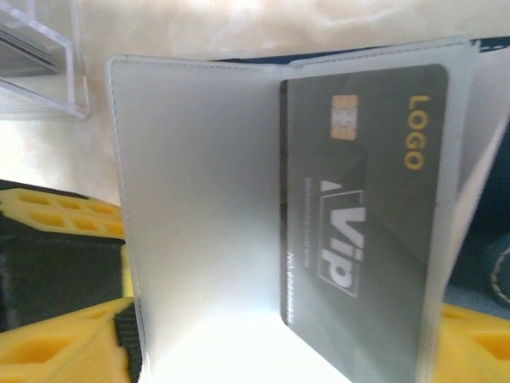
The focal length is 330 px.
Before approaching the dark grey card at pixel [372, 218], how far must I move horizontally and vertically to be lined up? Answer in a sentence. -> The gripper is lined up with the dark grey card at pixel [372, 218] once it moves 2.5 cm to the right and 3.0 cm up.
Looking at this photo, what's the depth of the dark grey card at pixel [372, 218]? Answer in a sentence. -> In camera coordinates, the dark grey card at pixel [372, 218] has a depth of 8.3 cm.
